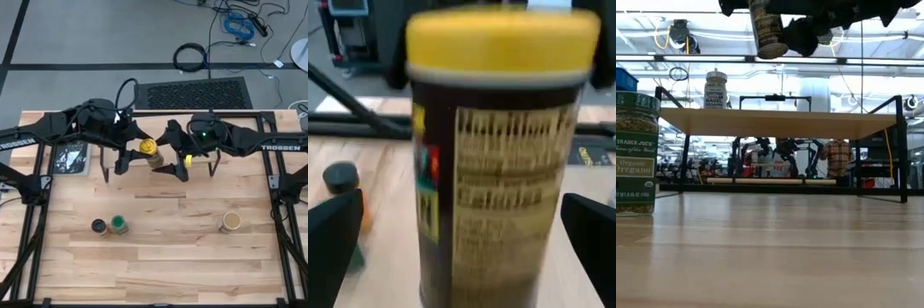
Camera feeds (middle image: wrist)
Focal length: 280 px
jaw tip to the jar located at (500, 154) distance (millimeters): 48
